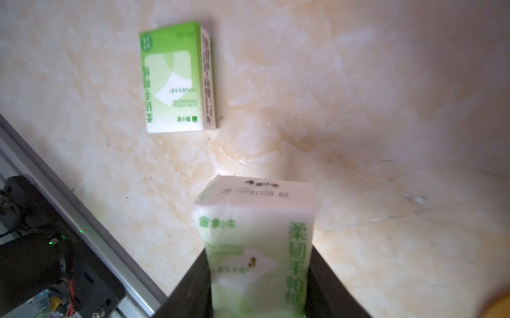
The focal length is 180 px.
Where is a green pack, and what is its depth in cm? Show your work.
Location: (174, 47)
Edges: (143, 80), (212, 75)
Span in the image = sqrt((212 - 143)^2 + (80 - 75)^2) = 69 px
Physical span ≈ 5.3 cm
Distance = focal length * physical span / span in the image = 180 * 5.3 / 69 = 13.8 cm
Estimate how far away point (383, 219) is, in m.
0.139
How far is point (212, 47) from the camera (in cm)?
15.0
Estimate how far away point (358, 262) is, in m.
0.147
